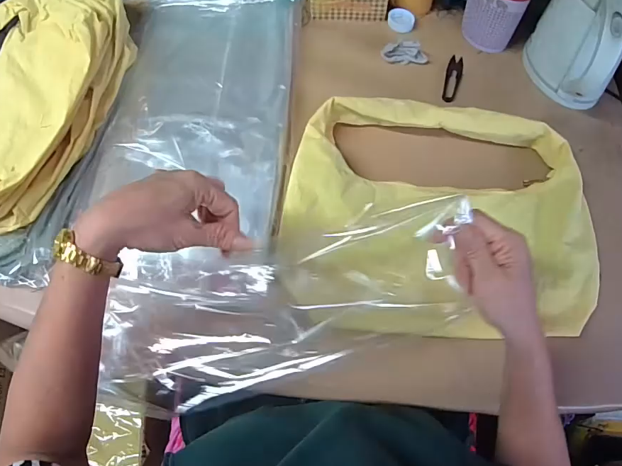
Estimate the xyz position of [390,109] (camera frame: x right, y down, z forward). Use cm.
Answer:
(9.7, -14.5, 49.9)

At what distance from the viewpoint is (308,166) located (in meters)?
0.480

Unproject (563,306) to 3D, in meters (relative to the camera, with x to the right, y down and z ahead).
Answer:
(0.288, 0.084, 0.428)

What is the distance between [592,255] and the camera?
44.8 centimetres

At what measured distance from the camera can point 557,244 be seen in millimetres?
452

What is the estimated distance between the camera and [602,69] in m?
0.429

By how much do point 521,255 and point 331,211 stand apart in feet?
0.704

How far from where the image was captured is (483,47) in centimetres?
59.6

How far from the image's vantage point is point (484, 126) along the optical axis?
49.6 cm

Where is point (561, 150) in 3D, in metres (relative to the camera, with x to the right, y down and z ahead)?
(0.323, -0.099, 0.484)

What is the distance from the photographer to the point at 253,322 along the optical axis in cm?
39.4

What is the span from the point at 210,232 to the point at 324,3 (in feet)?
1.433

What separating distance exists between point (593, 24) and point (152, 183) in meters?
0.562

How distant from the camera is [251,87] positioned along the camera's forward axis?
550 mm

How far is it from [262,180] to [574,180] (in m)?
0.392

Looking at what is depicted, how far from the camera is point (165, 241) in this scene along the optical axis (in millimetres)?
306
